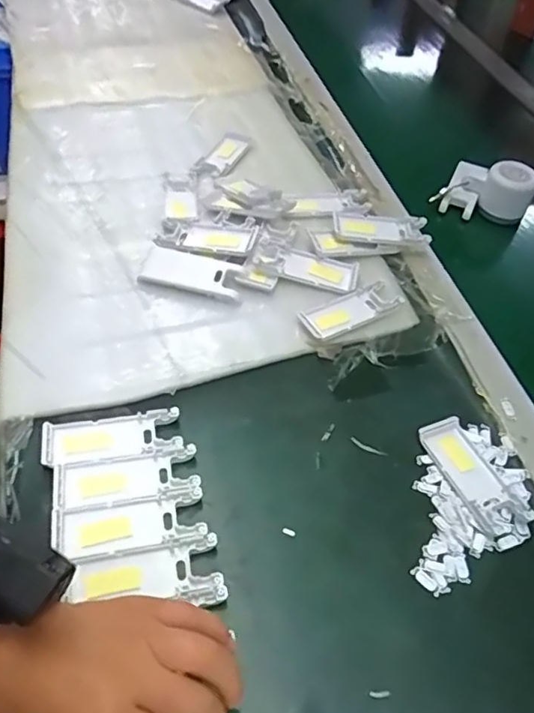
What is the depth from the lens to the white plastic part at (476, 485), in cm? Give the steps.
Opposite edges: (432, 423), (511, 531)
Real size parallel to the image plane ≈ 10.8 cm
Size in pixels = √((511 − 432)² + (531 − 423)²) = 134 px
Focal length ≈ 570 px
Distance from the camera = focal length × real size / size in pixels = 570 × 10.8 / 134 = 45.9 cm
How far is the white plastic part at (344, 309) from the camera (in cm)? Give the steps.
Opposite edges: (308, 332), (399, 295)
Real size parallel to the image plane ≈ 9.6 cm
Size in pixels = √((399 − 308)² + (332 − 295)²) = 98 px
Distance from the camera = focal length × real size / size in pixels = 570 × 9.6 / 98 = 55.8 cm
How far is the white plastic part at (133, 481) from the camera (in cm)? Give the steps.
Opposite edges: (53, 480), (193, 456)
Real size parallel to the image plane ≈ 10.8 cm
Size in pixels = √((193 − 53)² + (480 − 456)²) = 142 px
Distance from the camera = focal length × real size / size in pixels = 570 × 10.8 / 142 = 43.4 cm
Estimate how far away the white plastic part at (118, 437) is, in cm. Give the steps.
Opposite edges: (41, 436), (177, 419)
Real size parallel to the image plane ≈ 10.9 cm
Size in pixels = √((177 − 41)² + (436 − 419)²) = 137 px
Distance from the camera = focal length × real size / size in pixels = 570 × 10.9 / 137 = 45.4 cm
